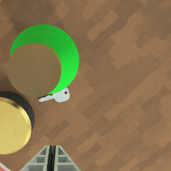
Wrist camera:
Estimate the depth separation of point x=49, y=109 relative to the bottle at x=41, y=62. In centimetres, please.
15.9 cm
What's the camera depth reading for the key at x=57, y=96 (centimetres)?
24.3 cm
Which is farther out, the can at x=2, y=122 or point x=77, y=102?
Point x=77, y=102
Tell me which of point x=104, y=170 and point x=33, y=31 is more distant from the lens.
Point x=104, y=170
How distant is the bottle at x=41, y=62 from the can at x=2, y=122 (centimetres)?
15.9 cm
Depth estimate for point x=25, y=99, please. In centimetres, please.
23.7 cm
